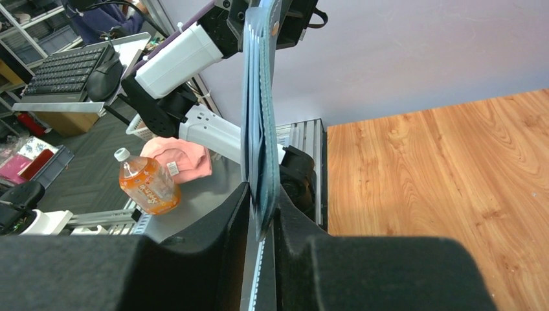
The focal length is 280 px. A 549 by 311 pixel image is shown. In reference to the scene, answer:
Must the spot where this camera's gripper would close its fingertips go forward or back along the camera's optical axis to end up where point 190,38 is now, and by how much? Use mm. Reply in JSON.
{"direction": "forward", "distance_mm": 207}

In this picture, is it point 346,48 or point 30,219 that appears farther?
point 30,219

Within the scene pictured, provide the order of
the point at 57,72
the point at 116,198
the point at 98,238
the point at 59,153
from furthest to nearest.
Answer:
the point at 59,153 > the point at 116,198 > the point at 57,72 > the point at 98,238

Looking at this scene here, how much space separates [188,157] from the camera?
2.509ft

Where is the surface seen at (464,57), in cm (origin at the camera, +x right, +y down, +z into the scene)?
(44.9, -22.3, 64.2)

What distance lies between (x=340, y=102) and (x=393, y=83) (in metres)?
0.142

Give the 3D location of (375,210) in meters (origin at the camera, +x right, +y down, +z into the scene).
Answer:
(0.205, 0.113, 0.548)

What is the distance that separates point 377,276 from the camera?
31 millimetres

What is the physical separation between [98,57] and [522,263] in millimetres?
836

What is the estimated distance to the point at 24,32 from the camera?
10.372ft

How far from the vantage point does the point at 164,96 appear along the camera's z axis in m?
0.464

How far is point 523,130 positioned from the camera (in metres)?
0.569

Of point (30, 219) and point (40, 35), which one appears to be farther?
point (40, 35)

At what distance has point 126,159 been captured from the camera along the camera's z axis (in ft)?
2.150

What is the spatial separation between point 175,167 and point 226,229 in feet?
2.368

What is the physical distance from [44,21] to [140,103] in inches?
163.81

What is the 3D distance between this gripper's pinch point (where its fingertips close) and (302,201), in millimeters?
410

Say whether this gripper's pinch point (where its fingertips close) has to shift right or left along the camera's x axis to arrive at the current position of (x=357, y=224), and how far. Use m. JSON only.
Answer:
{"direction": "right", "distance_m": 0.172}

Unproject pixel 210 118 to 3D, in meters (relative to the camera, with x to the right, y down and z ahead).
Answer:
(-0.112, -0.063, 0.504)

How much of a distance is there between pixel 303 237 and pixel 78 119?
4.273 metres

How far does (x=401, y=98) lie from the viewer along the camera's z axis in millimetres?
734

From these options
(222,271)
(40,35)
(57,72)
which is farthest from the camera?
(40,35)

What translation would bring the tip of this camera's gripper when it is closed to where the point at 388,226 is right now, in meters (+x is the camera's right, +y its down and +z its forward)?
(0.222, 0.116, 0.368)

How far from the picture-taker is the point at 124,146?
9.503ft

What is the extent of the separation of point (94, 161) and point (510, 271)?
3.315 meters

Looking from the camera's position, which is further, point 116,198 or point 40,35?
point 40,35

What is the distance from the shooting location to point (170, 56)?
389mm
